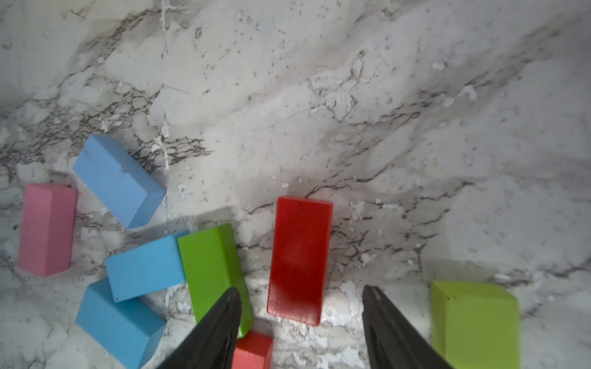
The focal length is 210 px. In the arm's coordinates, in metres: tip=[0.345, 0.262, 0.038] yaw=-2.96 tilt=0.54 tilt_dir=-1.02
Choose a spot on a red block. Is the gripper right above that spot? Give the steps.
Red block: at (300, 255)
Where the gripper would land: (303, 287)
Gap right in the image: about -0.001 m
Gap up in the image: about 0.015 m
Image right, in the arm's axes = (cos(yaw), sin(yaw)) = (cos(-2.96), sin(-2.96)) = (-0.984, -0.181)
Image up, in the arm's axes = (-sin(yaw), cos(yaw)) = (0.181, -0.984)
Move = gap right * image right + gap up * image up = -0.001 * (-0.984, -0.181) + 0.015 * (0.181, -0.984) = (0.004, -0.015) m
New position = tip + move = (0.345, 0.262) + (0.004, -0.015) = (0.349, 0.247) m
Distance to move = sqrt(0.004^2 + (-0.015)^2) = 0.016 m
Lined up (within 0.02 m)? 0.016 < 0.02, so yes
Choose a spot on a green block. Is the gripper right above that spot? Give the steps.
Green block: at (208, 265)
Where the gripper would land: (303, 287)
Gap right in the image: about -0.056 m
Gap up in the image: about 0.006 m
Image right, in the arm's axes = (cos(yaw), sin(yaw)) = (cos(-2.96), sin(-2.96)) = (-0.984, -0.181)
Image up, in the arm's axes = (-sin(yaw), cos(yaw)) = (0.181, -0.984)
Move = gap right * image right + gap up * image up = -0.056 * (-0.984, -0.181) + 0.006 * (0.181, -0.984) = (0.056, 0.004) m
New position = tip + move = (0.345, 0.262) + (0.056, 0.004) = (0.401, 0.266) m
Distance to move = sqrt(0.056^2 + 0.004^2) = 0.056 m
Lined up (within 0.02 m)? 0.056 >= 0.02, so no
